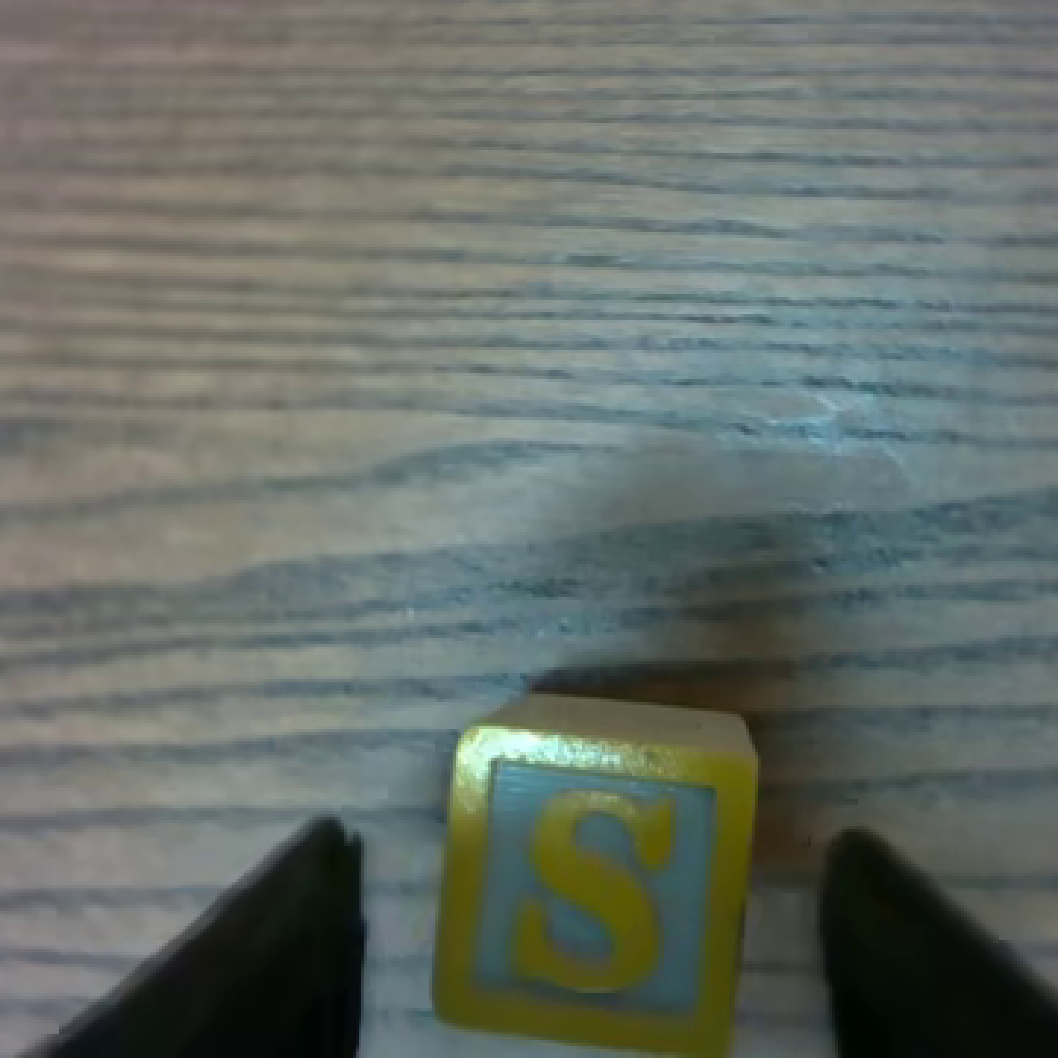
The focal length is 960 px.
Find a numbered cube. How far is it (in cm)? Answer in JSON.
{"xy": [601, 803], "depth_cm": 8.8}
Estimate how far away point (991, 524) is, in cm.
12.1
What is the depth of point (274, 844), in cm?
12.7
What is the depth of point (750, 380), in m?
0.12
